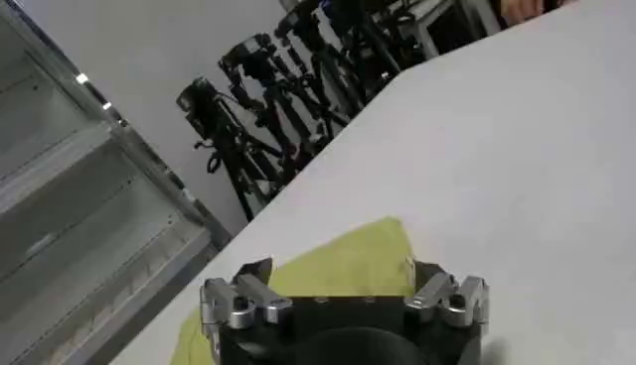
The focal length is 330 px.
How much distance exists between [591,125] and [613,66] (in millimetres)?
88

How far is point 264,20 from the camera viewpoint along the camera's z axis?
163.2 cm

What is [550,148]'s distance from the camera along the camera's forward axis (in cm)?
25.5

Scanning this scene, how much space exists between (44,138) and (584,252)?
53.68 inches

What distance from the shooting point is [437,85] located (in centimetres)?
51.3

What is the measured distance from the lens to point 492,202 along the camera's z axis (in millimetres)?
246

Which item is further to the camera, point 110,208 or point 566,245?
point 110,208

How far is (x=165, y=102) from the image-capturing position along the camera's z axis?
4.455 feet

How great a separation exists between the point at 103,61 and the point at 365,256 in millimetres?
1407

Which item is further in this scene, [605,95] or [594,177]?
[605,95]

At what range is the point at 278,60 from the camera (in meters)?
1.29

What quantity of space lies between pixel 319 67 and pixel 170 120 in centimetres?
65.5

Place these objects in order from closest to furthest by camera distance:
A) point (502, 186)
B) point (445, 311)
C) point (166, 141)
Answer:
point (445, 311), point (502, 186), point (166, 141)

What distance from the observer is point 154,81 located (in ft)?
4.41

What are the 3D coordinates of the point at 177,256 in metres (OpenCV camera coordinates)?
(-0.372, 0.184, 0.859)

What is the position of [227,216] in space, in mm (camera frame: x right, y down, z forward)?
(-405, 133, 1443)

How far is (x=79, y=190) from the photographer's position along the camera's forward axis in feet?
3.47

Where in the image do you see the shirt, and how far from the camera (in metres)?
(343, 263), 0.293 metres
